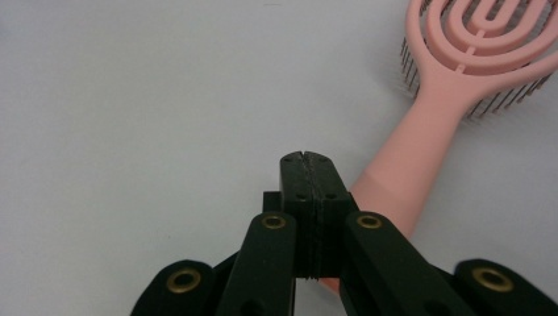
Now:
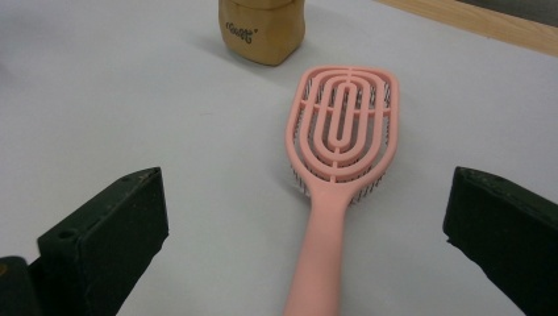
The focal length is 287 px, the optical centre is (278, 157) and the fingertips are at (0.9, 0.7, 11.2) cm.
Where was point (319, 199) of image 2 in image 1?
[432, 88]
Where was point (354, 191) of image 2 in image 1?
[489, 88]
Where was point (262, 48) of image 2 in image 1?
out of view
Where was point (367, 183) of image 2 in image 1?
[515, 83]
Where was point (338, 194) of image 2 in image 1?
[463, 87]
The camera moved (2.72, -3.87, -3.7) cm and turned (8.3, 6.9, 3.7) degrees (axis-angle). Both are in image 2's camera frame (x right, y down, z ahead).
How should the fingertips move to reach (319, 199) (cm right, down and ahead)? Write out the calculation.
In image 1: (432, 88)
Lens distortion: small
Without the rotation = (432, 88) rotated by (-8.3, -6.9, -3.7) degrees = (384, 125)
Disparity in y = 125 - 199 = -74 px
Pixels from centre = 125 - 157 = -32 px
Depth = (focal length * move down - pixels from centre * move ahead) / disparity = (287 * (-3.87) - (-32) * (-3.7)) / (-74) = (-1110.69 - 118.4) / (-74) = -1229.09 / (-74) = 16.6 cm
Right of the camera = (x - centre x) * depth / focal length = (319 - 278) * 16.6 / 287 = 2.4 cm
Down from the camera = (y - centre y) * depth / focal length = (199 - 157) * 16.6 / 287 = 2.4 cm
Offset = (right, down, depth) - fingertips = (2.4, 2.4, 16.6) - (0.9, 0.7, 11.2) = (1.5, 1.7, 5.4) cm
Would the fingertips close on that exact spot? no
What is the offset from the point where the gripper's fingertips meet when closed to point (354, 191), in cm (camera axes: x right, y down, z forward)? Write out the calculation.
In image 1: (489, 88)
Lens distortion: small
Without the rotation = (489, 88) rotated by (-8.3, -6.9, -3.7) degrees = (432, 123)
Disparity in x = 432 - 354 = 78 px
Pixels from centre = 432 - 278 = 154 px
Depth = (focal length * move right - pixels from centre * move ahead) / disparity = (287 * 2.72 - 154 * (-3.7)) / 78 = (780.64 - (-569.8)) / 78 = 1350.44 / 78 = 17.3 cm
Right of the camera = (x - centre x) * depth / focal length = (354 - 278) * 17.3 / 287 = 4.6 cm
Down from the camera = (y - centre y) * depth / focal length = (191 - 157) * 17.3 / 287 = 2.0 cm
Offset = (right, down, depth) - fingertips = (4.6, 2.0, 17.3) - (0.9, 0.7, 11.2) = (3.7, 1.3, 6.1) cm
Would the fingertips close on that exact spot? no
